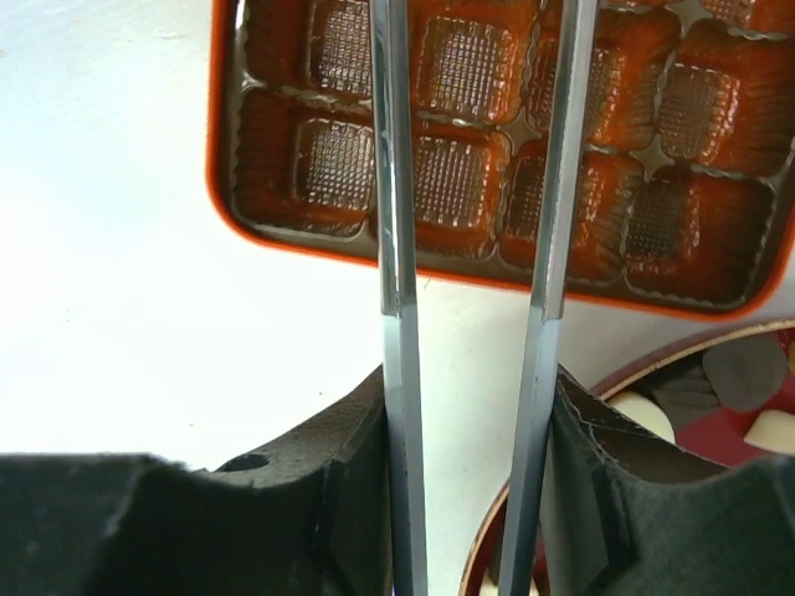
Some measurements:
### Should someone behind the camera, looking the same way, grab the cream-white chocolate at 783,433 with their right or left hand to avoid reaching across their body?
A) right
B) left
A

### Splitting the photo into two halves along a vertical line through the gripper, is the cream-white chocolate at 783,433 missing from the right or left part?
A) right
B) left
B

